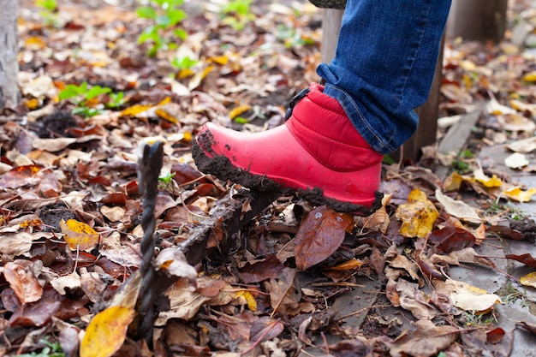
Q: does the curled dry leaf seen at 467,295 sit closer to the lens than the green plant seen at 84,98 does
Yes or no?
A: Yes
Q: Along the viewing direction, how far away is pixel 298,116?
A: Around 1.26 metres
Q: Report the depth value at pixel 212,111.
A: Around 1.78 metres
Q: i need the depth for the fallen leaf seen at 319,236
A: Around 1.24 metres
